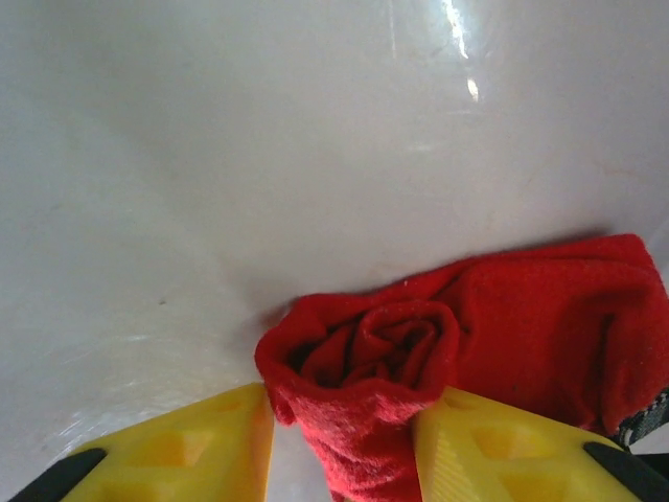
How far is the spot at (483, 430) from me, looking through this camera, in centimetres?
7.1 centimetres
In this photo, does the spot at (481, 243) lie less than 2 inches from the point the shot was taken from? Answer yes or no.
no
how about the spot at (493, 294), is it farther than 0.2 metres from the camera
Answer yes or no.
no
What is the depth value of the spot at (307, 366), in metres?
0.082 metres
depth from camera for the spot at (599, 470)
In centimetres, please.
5.7 centimetres
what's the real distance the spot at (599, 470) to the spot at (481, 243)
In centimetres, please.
5.2 centimetres
